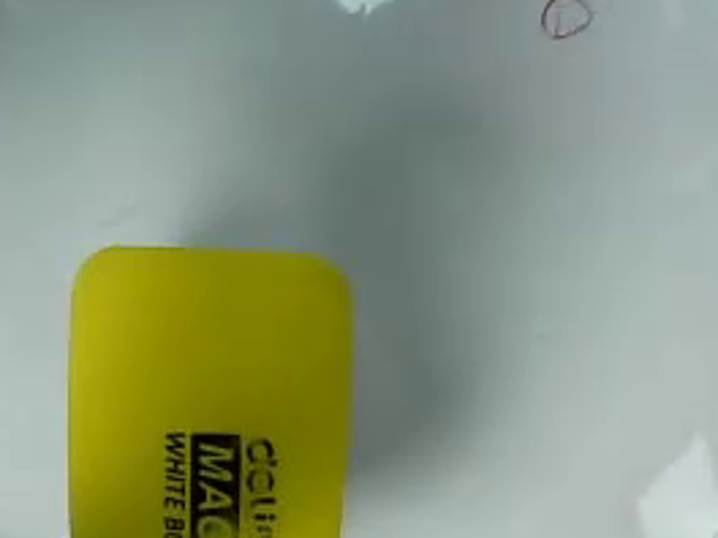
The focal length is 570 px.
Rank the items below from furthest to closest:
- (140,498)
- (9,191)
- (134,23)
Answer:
(134,23) > (9,191) > (140,498)

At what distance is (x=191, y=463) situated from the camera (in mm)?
80

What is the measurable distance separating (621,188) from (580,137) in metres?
0.027

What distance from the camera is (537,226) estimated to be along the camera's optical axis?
0.684 feet

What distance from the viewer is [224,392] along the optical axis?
0.278 ft

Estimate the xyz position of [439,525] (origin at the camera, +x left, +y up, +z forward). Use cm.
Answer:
(-3.0, -8.3, 17.6)

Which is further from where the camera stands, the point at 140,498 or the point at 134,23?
the point at 134,23

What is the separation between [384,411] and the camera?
179 mm

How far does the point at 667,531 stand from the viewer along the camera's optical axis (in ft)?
0.663

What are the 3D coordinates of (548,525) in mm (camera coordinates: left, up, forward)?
(-74, -87, 187)

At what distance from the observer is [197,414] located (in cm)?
8.2

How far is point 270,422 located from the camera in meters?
0.086

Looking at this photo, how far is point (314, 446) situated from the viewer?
8.8cm

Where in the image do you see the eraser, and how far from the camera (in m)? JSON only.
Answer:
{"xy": [210, 509], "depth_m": 0.079}

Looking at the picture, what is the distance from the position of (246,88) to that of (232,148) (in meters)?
0.024

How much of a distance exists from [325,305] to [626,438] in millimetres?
167

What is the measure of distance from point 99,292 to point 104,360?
0.035 ft

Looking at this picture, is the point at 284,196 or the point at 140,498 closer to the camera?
the point at 140,498
